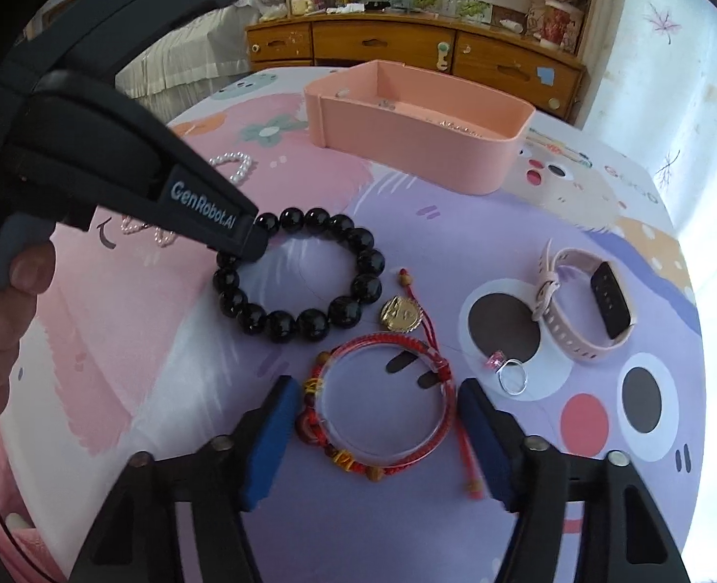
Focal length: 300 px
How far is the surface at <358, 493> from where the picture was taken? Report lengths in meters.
0.101 meters
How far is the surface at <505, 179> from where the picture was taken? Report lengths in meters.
0.207 meters
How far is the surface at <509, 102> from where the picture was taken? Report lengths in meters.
0.216 meters
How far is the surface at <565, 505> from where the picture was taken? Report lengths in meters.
0.043 meters
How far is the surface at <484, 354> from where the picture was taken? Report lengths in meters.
0.131 meters
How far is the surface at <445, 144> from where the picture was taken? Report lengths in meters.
0.172 meters
